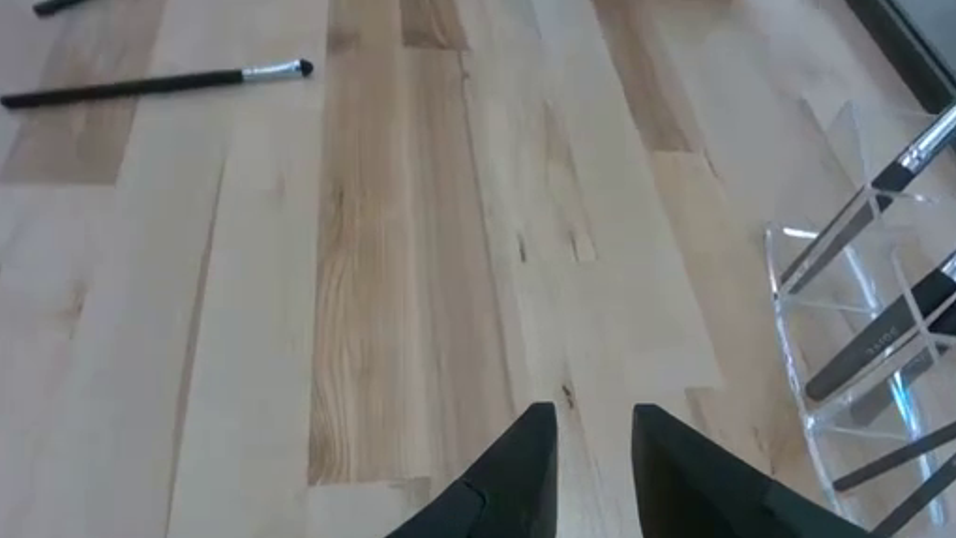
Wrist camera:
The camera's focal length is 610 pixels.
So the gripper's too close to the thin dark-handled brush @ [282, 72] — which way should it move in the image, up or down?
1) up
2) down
2)
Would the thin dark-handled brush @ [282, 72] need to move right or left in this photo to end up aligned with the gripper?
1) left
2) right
2)
